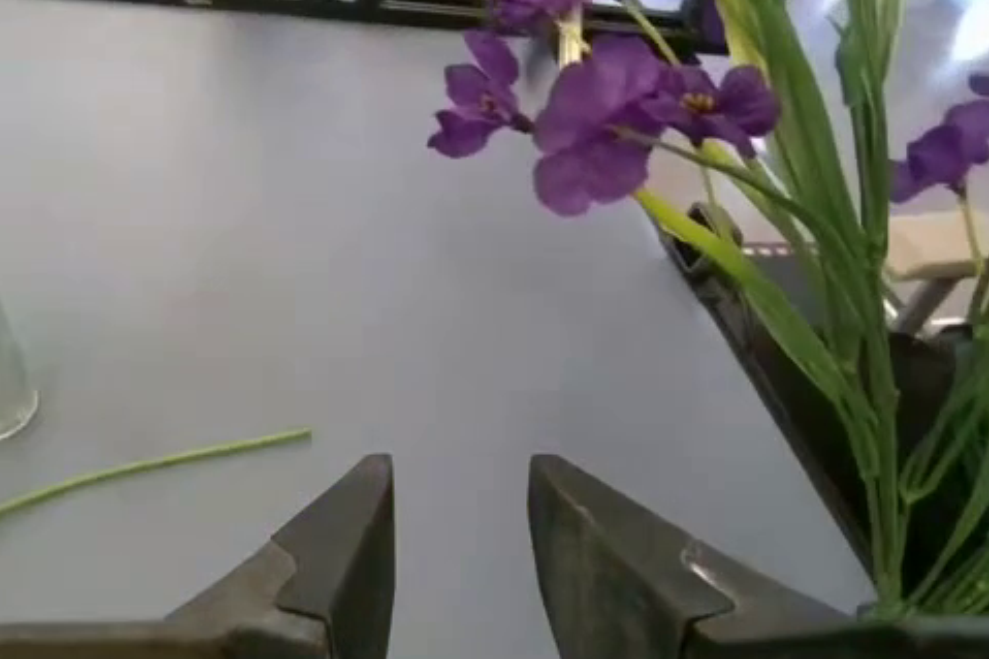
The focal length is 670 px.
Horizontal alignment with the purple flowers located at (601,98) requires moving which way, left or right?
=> Right
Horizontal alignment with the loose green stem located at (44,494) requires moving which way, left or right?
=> Left
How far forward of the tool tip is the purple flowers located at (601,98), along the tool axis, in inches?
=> 1.9 in
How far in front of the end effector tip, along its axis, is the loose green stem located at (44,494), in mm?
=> 216 mm
